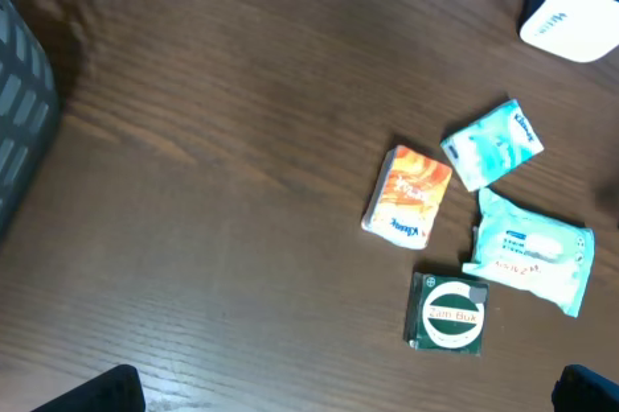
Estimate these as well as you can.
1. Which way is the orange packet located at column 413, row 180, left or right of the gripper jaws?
right
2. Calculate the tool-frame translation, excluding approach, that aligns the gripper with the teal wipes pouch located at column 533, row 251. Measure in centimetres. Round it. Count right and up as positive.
16, -10
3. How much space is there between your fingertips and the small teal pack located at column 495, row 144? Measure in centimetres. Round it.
32
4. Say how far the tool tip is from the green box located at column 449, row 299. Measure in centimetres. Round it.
28
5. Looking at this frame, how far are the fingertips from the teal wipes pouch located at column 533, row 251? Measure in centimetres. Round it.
32
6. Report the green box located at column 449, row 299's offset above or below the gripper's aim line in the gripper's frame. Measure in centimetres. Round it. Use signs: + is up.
-13
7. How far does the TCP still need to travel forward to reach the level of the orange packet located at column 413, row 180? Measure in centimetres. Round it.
27
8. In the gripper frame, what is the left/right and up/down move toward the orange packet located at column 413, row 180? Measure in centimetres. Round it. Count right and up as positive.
6, -4
